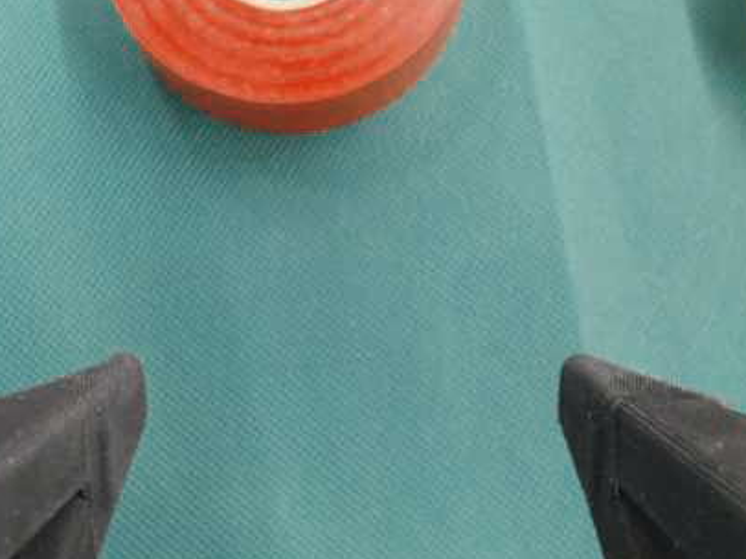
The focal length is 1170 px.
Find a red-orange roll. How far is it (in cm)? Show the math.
Position in the image: (293, 17)
Edge pixels: (122, 18), (458, 18)
Span in pixels = 458 − 122 = 336 px
True span ≈ 6.6 cm
Depth = focal length × true span / span in pixels = 1170 × 6.6 / 336 = 23.0 cm
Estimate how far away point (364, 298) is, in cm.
23.6
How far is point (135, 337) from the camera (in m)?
0.236
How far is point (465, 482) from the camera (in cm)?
22.9
